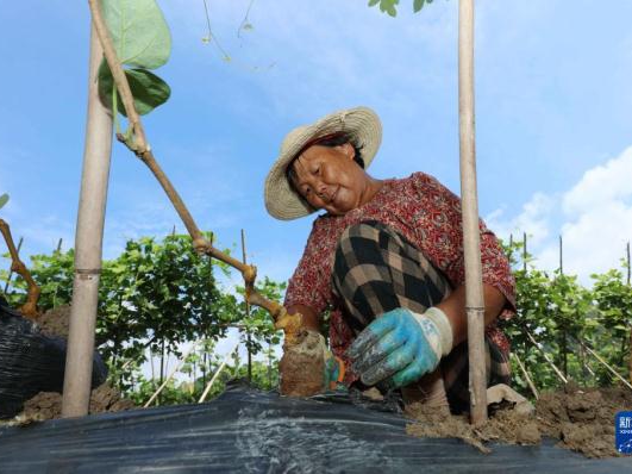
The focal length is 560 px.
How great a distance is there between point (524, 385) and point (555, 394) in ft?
9.83

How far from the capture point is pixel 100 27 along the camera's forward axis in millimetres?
1139

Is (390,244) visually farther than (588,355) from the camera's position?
No

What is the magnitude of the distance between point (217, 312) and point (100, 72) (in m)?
2.82

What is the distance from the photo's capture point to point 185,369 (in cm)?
422

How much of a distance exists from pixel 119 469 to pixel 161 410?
0.14 meters

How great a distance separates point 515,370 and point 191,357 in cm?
236

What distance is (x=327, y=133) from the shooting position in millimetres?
2242

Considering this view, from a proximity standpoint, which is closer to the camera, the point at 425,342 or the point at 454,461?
the point at 454,461

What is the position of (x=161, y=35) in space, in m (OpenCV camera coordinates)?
(-0.34, -0.44, 1.24)

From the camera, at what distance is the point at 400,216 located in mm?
1906

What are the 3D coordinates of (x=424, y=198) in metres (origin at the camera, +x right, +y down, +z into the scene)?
(0.37, -0.13, 1.95)

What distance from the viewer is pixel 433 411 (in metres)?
1.25

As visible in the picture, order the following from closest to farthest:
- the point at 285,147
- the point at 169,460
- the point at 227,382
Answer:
the point at 169,460, the point at 227,382, the point at 285,147

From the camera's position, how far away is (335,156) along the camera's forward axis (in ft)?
7.06

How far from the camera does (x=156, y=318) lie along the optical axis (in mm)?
3747

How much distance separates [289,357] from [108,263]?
8.78 feet

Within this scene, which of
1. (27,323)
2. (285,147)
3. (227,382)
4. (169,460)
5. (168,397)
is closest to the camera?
(169,460)

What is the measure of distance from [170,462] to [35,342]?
1.00 meters

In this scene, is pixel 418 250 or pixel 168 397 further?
pixel 168 397

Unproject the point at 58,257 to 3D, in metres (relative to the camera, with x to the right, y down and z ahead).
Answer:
(-1.60, 0.13, 3.52)

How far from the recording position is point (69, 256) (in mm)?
3480

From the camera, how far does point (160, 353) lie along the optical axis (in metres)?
4.10
